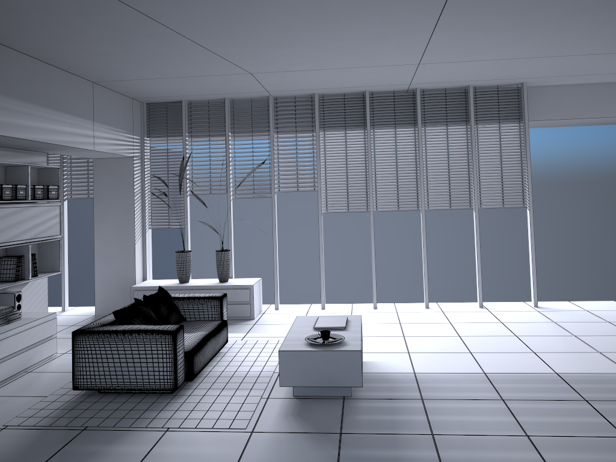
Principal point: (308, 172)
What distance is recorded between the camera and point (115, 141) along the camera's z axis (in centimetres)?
699

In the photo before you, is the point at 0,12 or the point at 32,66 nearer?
the point at 0,12

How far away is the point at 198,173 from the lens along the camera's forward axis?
7.80m

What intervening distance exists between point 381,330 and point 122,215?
3.92 metres

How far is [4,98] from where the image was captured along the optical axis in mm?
4824

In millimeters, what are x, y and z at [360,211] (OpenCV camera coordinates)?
(749, 560, 7540)

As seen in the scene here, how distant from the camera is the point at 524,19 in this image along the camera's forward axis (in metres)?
4.58

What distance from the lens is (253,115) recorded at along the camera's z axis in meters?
7.74

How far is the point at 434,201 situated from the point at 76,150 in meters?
4.72

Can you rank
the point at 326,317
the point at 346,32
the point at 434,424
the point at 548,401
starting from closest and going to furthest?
the point at 434,424, the point at 548,401, the point at 346,32, the point at 326,317

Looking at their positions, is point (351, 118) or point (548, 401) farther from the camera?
point (351, 118)

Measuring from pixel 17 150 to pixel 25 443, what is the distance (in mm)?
3416

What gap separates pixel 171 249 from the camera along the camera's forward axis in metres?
19.3

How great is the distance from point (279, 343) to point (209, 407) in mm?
1750

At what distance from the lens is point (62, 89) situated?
5.77 meters

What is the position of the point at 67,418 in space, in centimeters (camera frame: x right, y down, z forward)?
(-178, 183, 392)

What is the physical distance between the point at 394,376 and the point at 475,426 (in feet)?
3.58

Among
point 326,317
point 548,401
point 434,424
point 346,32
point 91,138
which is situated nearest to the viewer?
point 434,424

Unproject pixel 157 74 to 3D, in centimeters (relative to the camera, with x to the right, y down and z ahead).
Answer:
(-175, -113, 617)

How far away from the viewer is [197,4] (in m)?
3.98

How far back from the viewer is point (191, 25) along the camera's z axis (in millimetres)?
4458

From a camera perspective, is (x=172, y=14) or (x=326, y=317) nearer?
(x=172, y=14)

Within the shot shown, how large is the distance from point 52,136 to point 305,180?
3428mm
